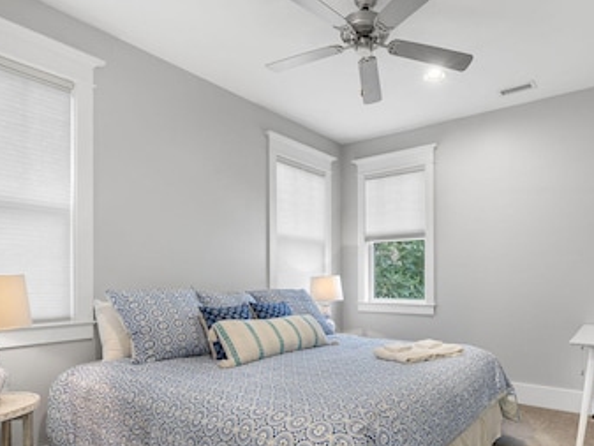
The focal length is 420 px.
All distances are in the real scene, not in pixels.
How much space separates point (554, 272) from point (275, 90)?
116 inches

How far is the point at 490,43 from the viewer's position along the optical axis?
2.91m

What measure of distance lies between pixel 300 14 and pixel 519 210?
8.26 ft

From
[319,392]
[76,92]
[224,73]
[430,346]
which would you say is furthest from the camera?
[224,73]

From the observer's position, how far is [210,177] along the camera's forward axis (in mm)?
3739

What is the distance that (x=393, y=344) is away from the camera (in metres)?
2.76

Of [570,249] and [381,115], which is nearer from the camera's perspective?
[570,249]

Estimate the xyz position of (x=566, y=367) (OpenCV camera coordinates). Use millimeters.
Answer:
(2385, 1272, 3239)

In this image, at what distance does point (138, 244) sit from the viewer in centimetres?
322

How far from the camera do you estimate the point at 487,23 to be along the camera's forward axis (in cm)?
271

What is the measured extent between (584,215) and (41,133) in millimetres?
4058

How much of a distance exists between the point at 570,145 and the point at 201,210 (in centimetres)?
322

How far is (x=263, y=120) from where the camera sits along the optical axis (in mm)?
4258

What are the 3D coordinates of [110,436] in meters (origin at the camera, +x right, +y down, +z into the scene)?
(-0.89, 1.05, 2.07)

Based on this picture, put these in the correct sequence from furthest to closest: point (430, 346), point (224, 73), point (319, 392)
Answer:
1. point (224, 73)
2. point (430, 346)
3. point (319, 392)

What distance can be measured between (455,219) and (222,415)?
3232 mm

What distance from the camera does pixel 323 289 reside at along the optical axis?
4.21m

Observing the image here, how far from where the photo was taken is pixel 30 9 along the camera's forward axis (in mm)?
2934

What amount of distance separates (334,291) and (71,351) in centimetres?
230

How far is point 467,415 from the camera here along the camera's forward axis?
2097mm

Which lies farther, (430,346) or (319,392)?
(430,346)

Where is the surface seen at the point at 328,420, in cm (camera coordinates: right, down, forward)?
(12, 72, 144)

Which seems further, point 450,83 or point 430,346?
point 450,83
